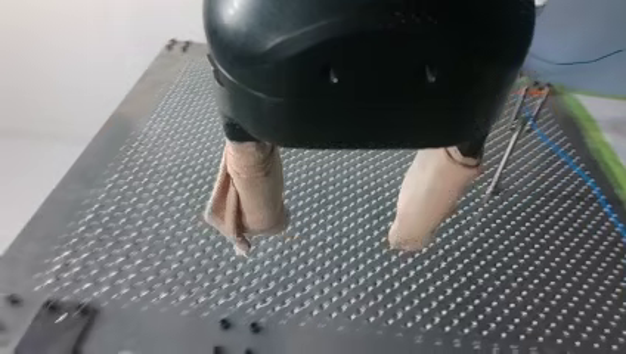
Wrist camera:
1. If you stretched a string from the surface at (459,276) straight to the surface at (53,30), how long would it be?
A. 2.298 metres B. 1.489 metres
B
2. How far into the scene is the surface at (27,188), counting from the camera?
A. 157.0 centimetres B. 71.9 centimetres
A
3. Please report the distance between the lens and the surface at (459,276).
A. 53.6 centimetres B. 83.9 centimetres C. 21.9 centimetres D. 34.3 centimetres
A
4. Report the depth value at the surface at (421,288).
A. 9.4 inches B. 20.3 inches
B
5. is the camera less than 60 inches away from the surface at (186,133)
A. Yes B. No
A
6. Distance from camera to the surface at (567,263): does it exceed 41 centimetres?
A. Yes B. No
A
